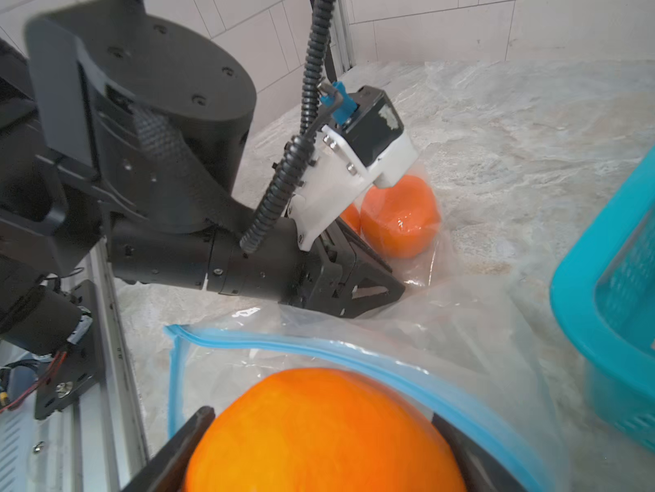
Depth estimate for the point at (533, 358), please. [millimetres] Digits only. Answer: 194
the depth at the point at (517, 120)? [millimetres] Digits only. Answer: 389
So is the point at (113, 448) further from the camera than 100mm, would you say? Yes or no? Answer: Yes.
